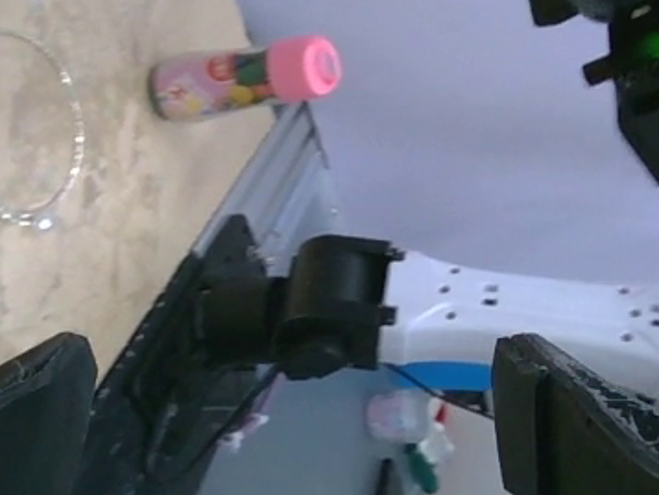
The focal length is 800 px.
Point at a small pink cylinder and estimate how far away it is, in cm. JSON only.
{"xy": [203, 84], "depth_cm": 54.2}
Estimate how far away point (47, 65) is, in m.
0.462
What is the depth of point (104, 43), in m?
0.517
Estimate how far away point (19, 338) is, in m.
0.426
